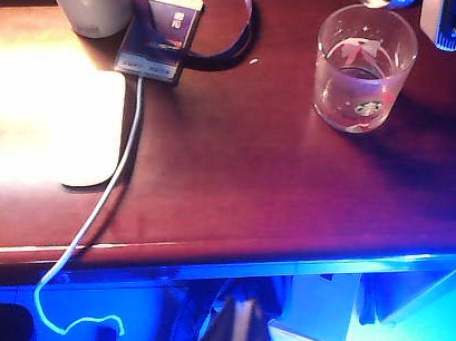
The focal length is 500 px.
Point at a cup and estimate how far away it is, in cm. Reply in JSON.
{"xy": [367, 47], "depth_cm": 44.2}
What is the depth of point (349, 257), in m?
0.417
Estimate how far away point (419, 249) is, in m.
0.417
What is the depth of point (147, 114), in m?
0.465
